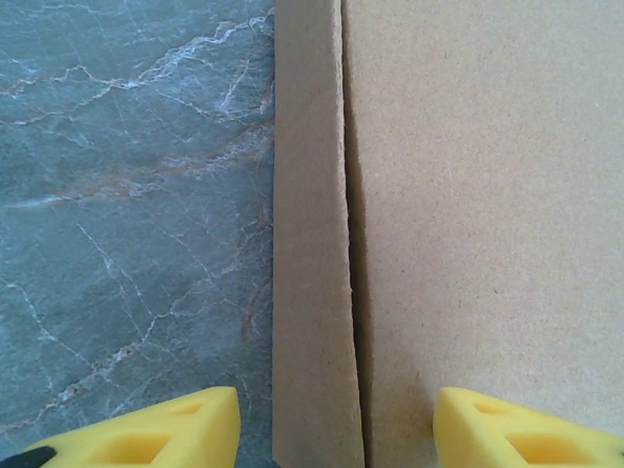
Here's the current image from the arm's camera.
Prompt: The box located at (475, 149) - up or down from the gripper's centerline in the wrist image?
Response: up

Prompt: Relative to my fingertips, how far to the side is the box, in centimeters?
Response: 3.7cm to the right

Prompt: Tell me the distance from the camera to the box. I need it in centimeters.
Response: about 11.0cm

